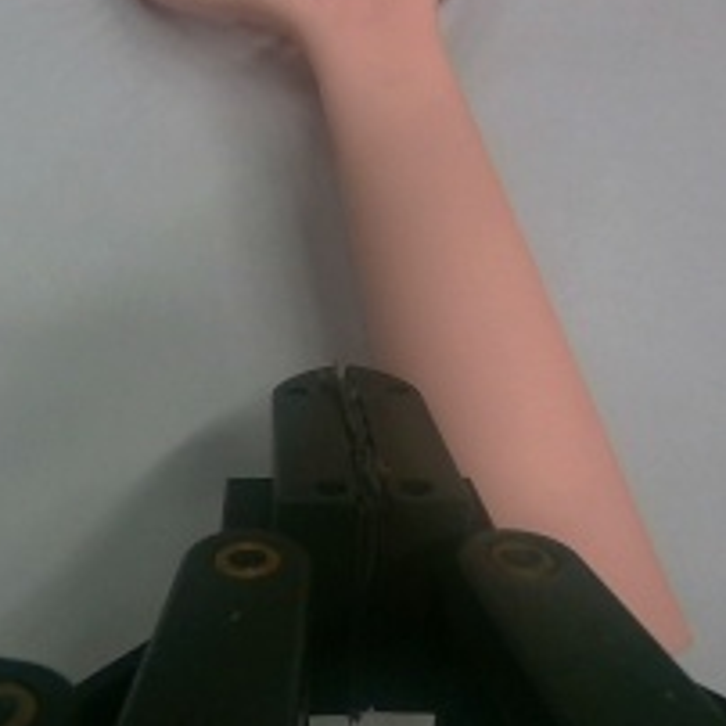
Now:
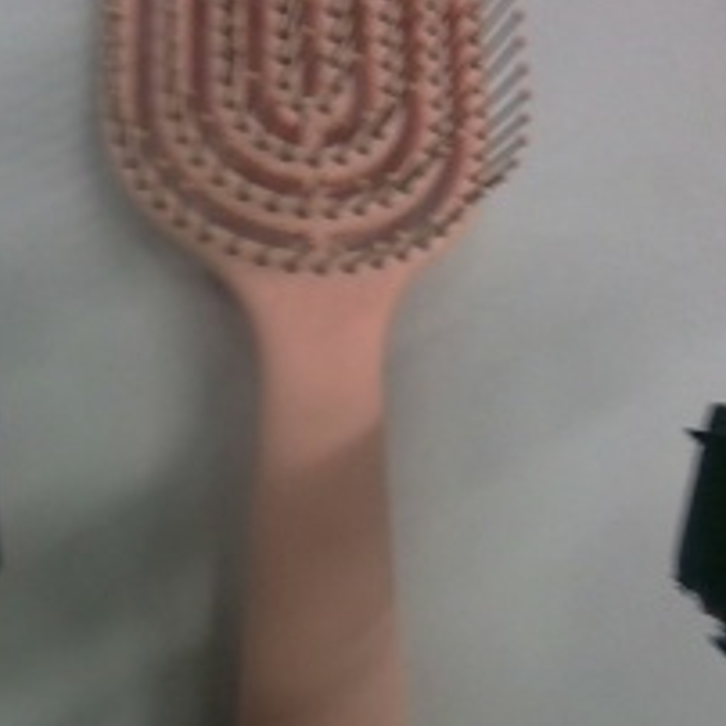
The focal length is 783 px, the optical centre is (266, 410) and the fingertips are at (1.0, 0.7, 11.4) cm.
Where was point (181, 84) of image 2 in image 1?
out of view
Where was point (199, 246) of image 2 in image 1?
out of view
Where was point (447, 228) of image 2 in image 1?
out of view
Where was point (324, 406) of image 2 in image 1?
[397, 74]
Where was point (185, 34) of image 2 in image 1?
out of view
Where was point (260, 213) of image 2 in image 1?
out of view
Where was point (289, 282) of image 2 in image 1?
out of view
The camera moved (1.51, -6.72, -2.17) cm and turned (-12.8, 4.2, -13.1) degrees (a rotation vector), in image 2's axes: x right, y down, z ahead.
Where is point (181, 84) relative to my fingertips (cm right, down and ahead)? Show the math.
Match in image 1: out of view, so can't triangulate
Depth by eye ≈ 13.2 cm
Right of the camera = (x − centre x) × depth / focal length = (181 − 266) × 13.2 / 783 = -1.4 cm
Down from the camera = (y − centre y) × depth / focal length = (84 − 410) × 13.2 / 783 = -5.5 cm
Offset = (right, down, depth) − fingertips = (-1.4, -5.5, 13.2) − (1.0, 0.7, 11.4) = (-2.4, -6.2, 1.8) cm
Would closing now pinch that exact spot? no
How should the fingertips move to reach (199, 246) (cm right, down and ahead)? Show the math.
Match in image 1: out of view, so can't triangulate
Depth by eye ≈ 12.8 cm
Right of the camera = (x − centre x) × depth / focal length = (199 − 266) × 12.8 / 783 = -1.1 cm
Down from the camera = (y − centre y) × depth / focal length = (246 − 410) × 12.8 / 783 = -2.7 cm
Offset = (right, down, depth) − fingertips = (-1.1, -2.7, 12.8) − (1.0, 0.7, 11.4) = (-2.1, -3.4, 1.4) cm
Would closing now pinch that exact spot? no
